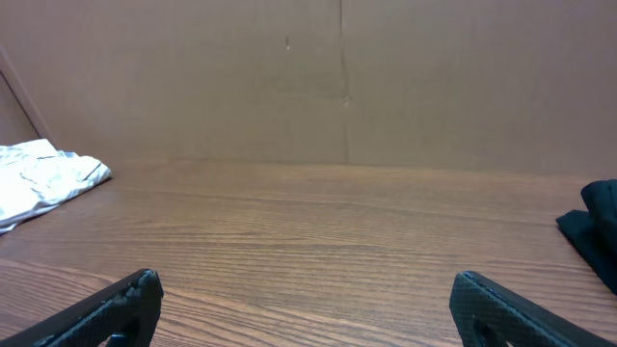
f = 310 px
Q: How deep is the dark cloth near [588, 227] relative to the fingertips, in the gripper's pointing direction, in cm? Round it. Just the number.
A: 24
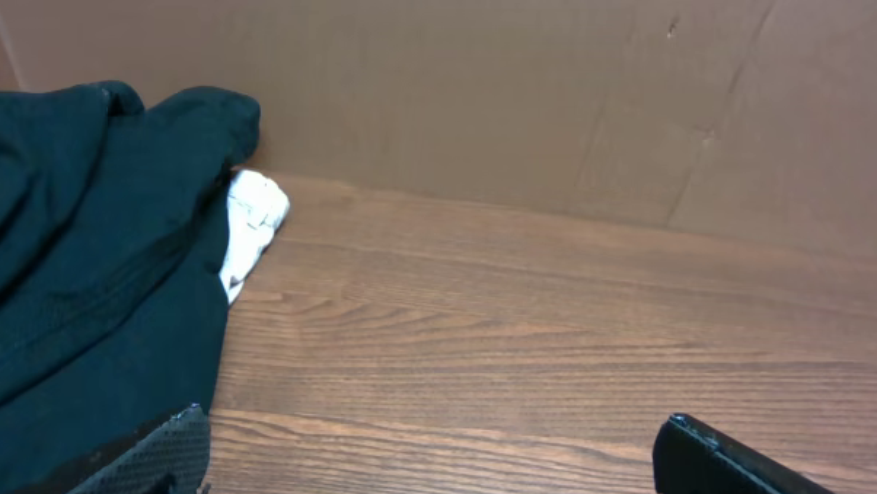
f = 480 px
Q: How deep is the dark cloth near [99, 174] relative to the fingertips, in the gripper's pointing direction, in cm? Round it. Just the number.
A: 26
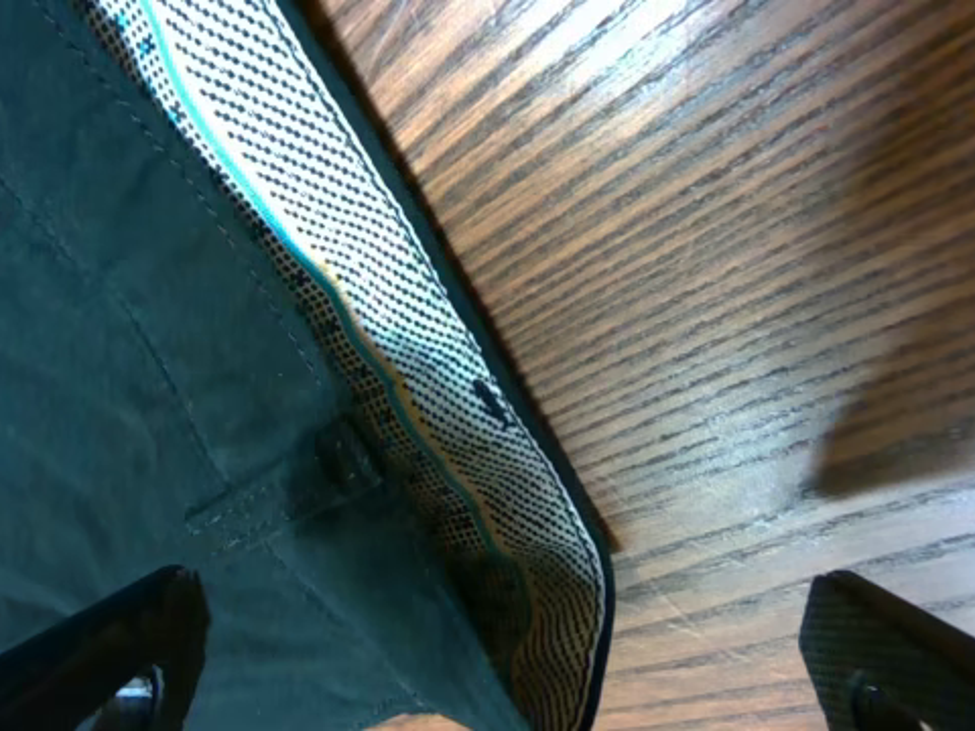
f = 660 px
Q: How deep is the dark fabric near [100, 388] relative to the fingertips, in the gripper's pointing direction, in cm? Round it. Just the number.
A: 6
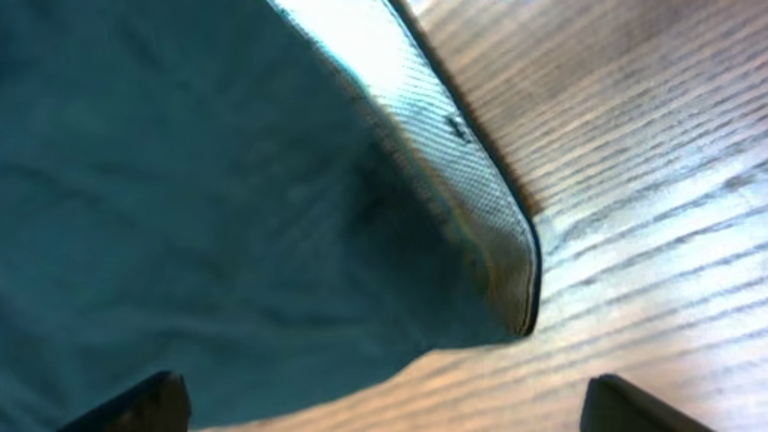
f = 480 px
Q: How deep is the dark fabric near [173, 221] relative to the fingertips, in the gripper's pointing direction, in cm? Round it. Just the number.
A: 12
